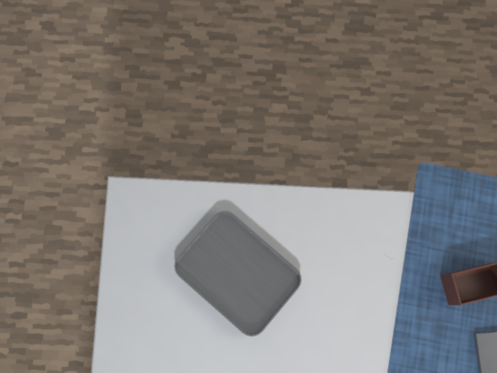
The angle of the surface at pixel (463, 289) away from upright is 90 degrees.
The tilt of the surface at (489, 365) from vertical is 90 degrees.
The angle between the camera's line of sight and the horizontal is 79 degrees.
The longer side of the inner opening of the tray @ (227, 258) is 5.1 inches.
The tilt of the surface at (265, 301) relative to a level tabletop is 0 degrees.
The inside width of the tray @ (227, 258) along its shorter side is 3.7 inches.
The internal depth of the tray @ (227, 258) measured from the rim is 0.6 inches.
